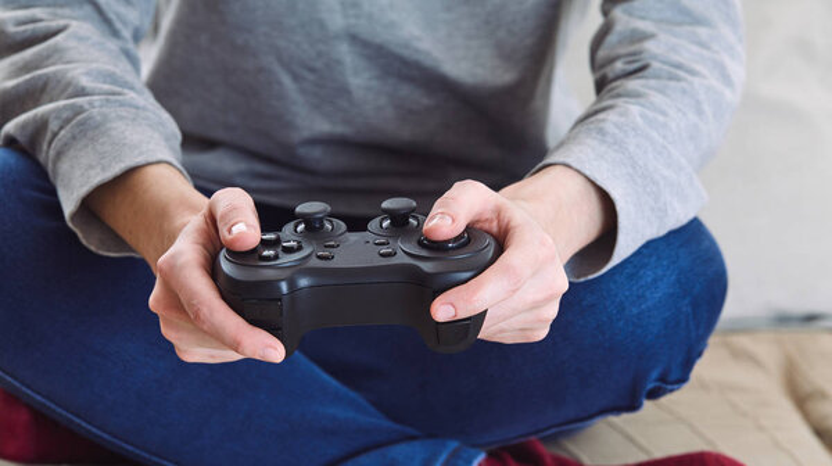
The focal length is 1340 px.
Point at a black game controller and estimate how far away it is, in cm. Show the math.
Location: (352, 275)
Endpoints: (214, 278), (499, 253)
Size in pixels = sqrt((499 - 214)^2 + (278 - 253)^2) = 286 px
Actual size ≈ 15.5 cm
Depth = focal length * actual size / size in pixels = 1340 * 15.5 / 286 = 72.6 cm
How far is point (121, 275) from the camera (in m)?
0.90
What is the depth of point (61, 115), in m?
0.89
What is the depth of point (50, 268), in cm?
89.4
